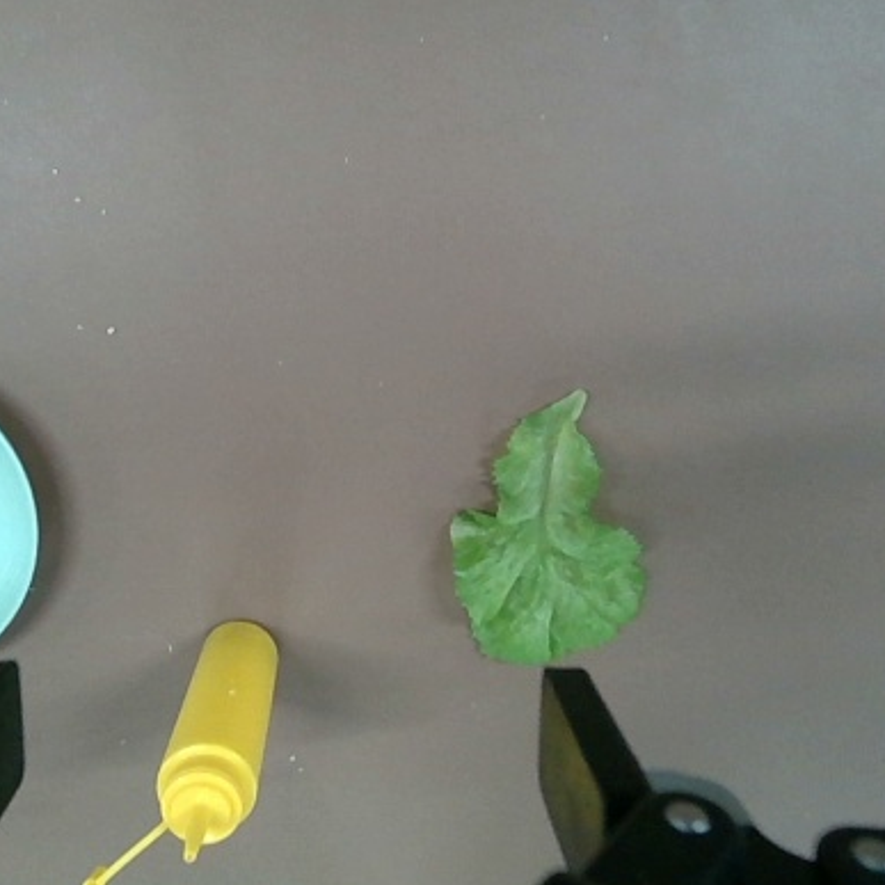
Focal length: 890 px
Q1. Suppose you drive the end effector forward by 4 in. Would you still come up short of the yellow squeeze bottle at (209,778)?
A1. Yes

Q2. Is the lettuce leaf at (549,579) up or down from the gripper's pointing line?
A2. Down

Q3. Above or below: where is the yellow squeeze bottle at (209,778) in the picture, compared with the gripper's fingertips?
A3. Below

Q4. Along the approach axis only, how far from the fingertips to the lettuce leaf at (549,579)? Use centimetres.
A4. 36.0 cm

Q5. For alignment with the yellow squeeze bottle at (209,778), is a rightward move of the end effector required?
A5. No

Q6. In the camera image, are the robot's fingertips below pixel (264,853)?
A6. No

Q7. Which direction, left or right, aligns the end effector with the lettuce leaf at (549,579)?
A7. Right

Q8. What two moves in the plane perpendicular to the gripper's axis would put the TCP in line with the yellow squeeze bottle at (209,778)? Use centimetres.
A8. 5.1 cm left / 15.8 cm down

